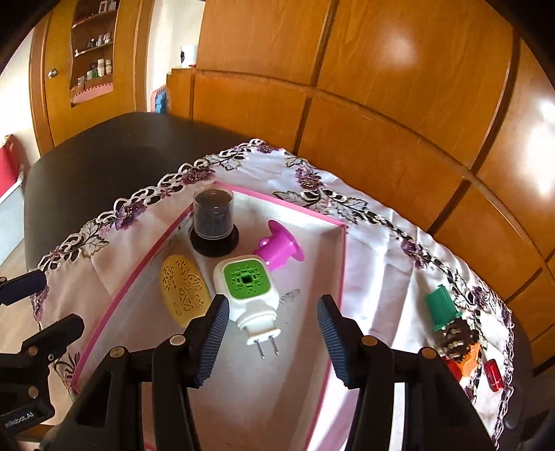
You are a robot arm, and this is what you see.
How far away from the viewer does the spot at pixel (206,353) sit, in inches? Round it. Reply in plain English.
The depth of the spot at pixel (206,353) is 3 in.
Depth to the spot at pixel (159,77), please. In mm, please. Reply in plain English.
From where the picture was taken, the spot at pixel (159,77) is about 1114 mm away.
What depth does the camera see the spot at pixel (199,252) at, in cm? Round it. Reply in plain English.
The camera is separated from the spot at pixel (199,252) by 23 cm.
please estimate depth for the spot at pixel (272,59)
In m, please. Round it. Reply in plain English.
The estimated depth of the spot at pixel (272,59) from the camera is 0.36 m.
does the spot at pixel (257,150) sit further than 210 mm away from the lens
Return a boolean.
true
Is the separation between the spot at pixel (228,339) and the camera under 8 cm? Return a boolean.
false
